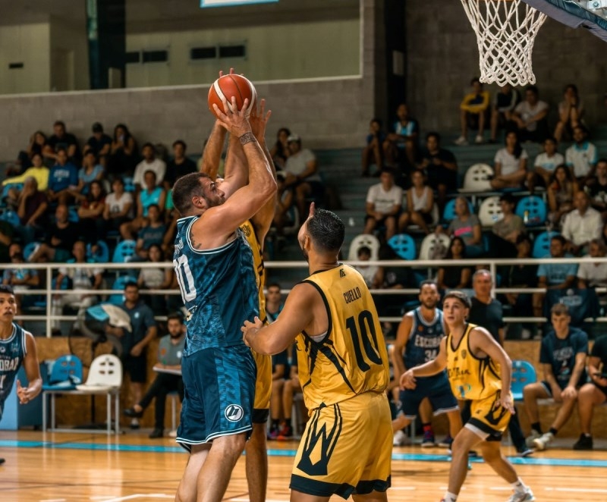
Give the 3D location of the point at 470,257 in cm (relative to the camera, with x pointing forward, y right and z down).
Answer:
(1256, 193, 7)

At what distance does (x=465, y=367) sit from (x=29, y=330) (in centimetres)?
847

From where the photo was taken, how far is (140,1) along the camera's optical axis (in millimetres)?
18359

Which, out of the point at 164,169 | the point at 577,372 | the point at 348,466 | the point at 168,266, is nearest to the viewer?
the point at 348,466

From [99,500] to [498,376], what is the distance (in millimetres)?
3113

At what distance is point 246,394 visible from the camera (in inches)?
201

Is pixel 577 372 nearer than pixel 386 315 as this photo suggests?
Yes

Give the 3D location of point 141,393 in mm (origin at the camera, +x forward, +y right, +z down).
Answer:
(12938, -1928, 1702)

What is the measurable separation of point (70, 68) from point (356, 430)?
48.6 feet

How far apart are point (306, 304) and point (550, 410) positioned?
7.48m

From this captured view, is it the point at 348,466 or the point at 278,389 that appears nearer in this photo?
the point at 348,466

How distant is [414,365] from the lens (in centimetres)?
1110

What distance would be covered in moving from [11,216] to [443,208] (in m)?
6.45

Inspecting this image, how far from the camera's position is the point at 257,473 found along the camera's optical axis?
557 cm

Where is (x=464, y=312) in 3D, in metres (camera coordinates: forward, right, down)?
(7.89, 1.17, 0.45)

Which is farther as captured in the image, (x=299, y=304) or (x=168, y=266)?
(x=168, y=266)

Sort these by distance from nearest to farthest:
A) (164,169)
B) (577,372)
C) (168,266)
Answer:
1. (577,372)
2. (168,266)
3. (164,169)

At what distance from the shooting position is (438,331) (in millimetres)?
11016

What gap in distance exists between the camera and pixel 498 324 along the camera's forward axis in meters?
10.9

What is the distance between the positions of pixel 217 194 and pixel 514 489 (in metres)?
3.73

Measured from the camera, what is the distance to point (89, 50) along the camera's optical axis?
725 inches

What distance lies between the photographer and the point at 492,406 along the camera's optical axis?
24.9ft

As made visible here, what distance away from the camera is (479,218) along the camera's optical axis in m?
13.8
